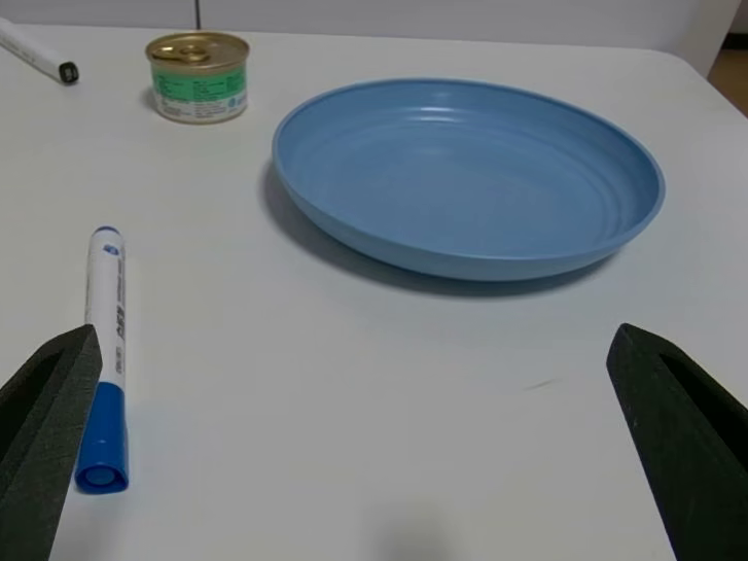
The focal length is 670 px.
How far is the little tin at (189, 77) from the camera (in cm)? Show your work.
Real span: about 6.0 cm
Edge pixels: (151, 77), (246, 77)
Span in pixels = 246 - 151 = 95 px
Depth = focal length * real span / span in pixels = 670 * 6.0 / 95 = 42.3 cm
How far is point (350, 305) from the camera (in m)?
0.303
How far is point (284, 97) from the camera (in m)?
0.468
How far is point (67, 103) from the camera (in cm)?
45.2
